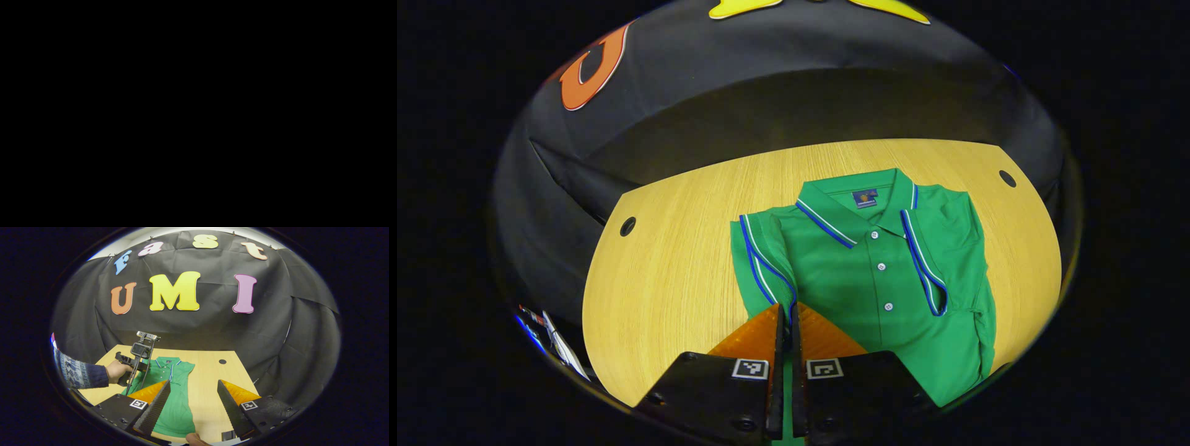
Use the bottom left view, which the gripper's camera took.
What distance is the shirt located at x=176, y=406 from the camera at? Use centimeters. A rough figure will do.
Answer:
31 centimeters
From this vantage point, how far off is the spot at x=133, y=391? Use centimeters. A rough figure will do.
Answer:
33 centimeters
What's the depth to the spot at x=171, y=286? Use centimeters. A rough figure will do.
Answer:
53 centimeters
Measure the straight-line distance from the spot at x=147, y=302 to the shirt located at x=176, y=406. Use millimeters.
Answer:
715 millimeters
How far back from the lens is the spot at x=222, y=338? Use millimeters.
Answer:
689 millimeters
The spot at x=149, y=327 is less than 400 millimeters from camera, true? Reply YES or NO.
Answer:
NO
